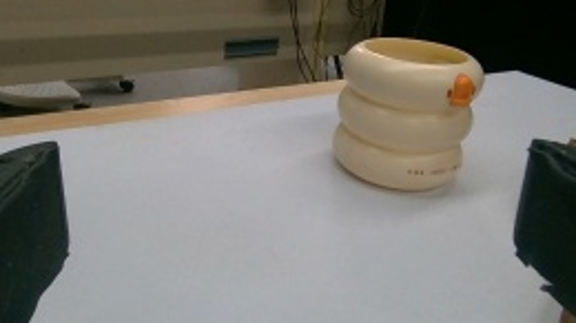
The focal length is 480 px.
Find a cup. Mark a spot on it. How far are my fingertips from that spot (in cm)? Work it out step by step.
Where the fingertips would meet: pixel (278, 162), depth ≈ 11.4 cm
Cup: pixel (406, 113), depth ≈ 34.2 cm
Forward = object depth − fingertip depth = 34.2 − 11.4 = 22.8 cm
Right of the fingertips ≈ 11.0 cm
Down from the fingertips ≈ -1.9 cm
Distance = √(forward² + right² + down²) = √(22.8² + 11.0² + (-1.9)²) = 25.4 cm
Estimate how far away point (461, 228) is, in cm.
32.6
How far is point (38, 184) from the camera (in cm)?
8.0
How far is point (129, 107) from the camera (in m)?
0.525
